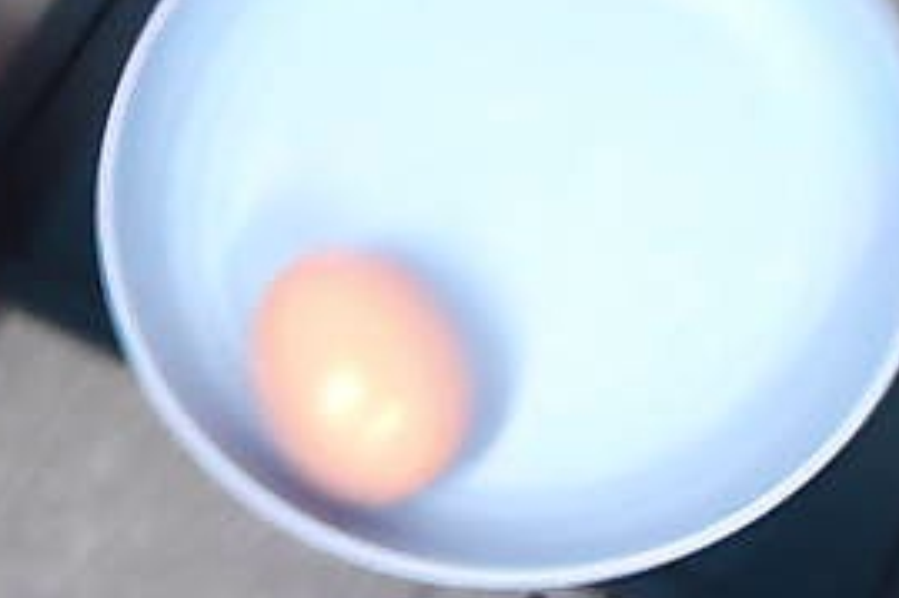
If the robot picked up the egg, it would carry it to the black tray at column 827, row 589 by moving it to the right in the frame.
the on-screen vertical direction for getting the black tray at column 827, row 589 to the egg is up
